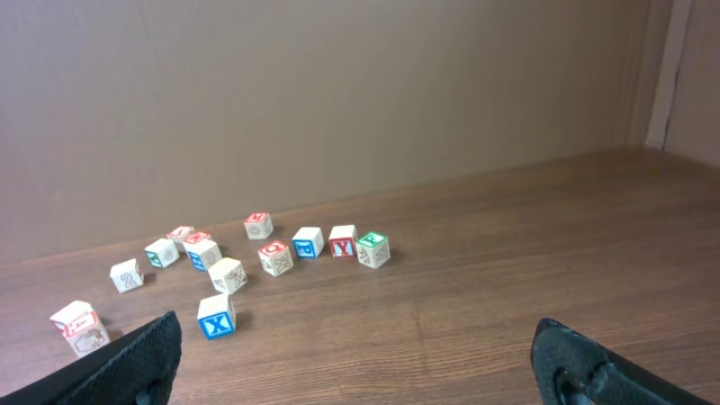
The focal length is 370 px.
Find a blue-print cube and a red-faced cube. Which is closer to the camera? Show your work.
Blue-print cube: at (216, 311), depth ≈ 36.7 cm
Red-faced cube: at (343, 234), depth ≈ 46.5 cm
Compare the depths: 36.7 < 46.5
Answer: blue-print cube
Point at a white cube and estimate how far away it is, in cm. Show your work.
Pixel: (126, 273)
Opposite edges: (122, 262), (131, 288)
Size in the image = sqrt((131 - 122)^2 + (288 - 262)^2) = 28 px
True size ≈ 3.8 cm
Depth = focal length * true size / size in the image = 370 * 3.8 / 28 = 50.2 cm
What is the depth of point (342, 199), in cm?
63.3
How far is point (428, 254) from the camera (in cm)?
44.5
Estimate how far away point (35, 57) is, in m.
0.51
